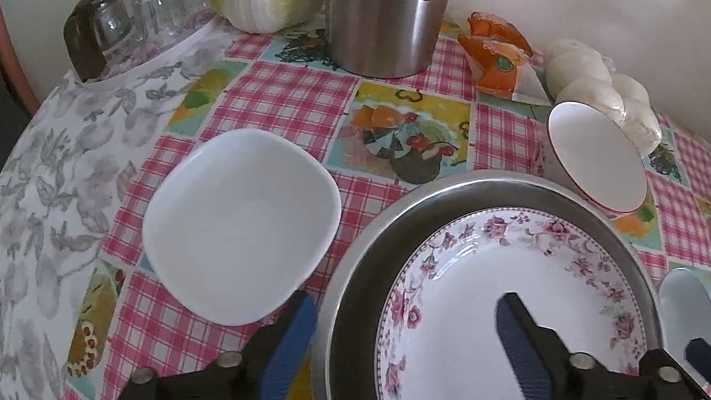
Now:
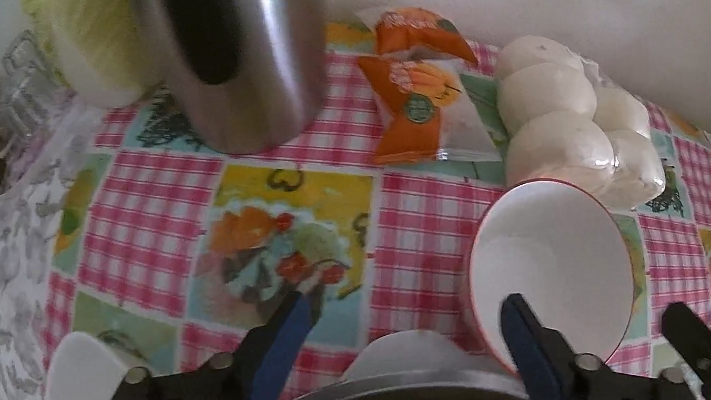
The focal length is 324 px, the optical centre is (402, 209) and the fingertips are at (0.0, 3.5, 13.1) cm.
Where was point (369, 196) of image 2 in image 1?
[468, 113]
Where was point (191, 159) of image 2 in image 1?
[330, 73]
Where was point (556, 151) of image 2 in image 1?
[586, 94]
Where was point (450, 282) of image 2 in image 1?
[523, 170]
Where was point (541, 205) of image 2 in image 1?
[581, 116]
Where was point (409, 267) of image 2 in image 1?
[497, 156]
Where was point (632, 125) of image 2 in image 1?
[635, 95]
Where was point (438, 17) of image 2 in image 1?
[506, 21]
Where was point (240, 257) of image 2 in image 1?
[377, 131]
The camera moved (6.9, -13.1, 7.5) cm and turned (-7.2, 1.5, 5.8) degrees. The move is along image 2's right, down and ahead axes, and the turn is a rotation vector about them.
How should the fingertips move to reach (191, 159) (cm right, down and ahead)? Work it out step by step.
Same point in image 1: (330, 73)
Lens distortion: significant, but it mostly cancels in the depth
Corrected for the turn = (330, 73) rotated by (7.2, -1.5, -5.8) degrees = (300, 30)
Shift in y = 30 - 159 = -129 px
Pixels from centre = 30 - 209 = -179 px
Depth = (focal length * move down - pixels from centre * move ahead) / shift = (324 * (-13.1) - (-179) * 7.5) / (-129) = (-4244.4 - (-1342.5)) / (-129) = -2901.9 / (-129) = 22.5 cm
Right of the camera ≈ -17.5 cm
Down from the camera ≈ -4.2 cm
Offset = (right, down, depth) - fingertips = (-17.5, -4.2, 22.5) - (0.0, 3.5, 13.1) = (-17.5, -7.7, 9.4) cm
Between the fingers? no
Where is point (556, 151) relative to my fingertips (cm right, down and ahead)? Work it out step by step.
Same point in image 1: (586, 94)
Lens distortion: too large to triangulate
Estimated depth ≈ 18.4 cm
Right of the camera ≈ 9.6 cm
Down from the camera ≈ -3.6 cm
Offset = (right, down, depth) - fingertips = (9.6, -3.6, 18.4) - (0.0, 3.5, 13.1) = (9.6, -7.1, 5.3) cm
Between the fingers? no
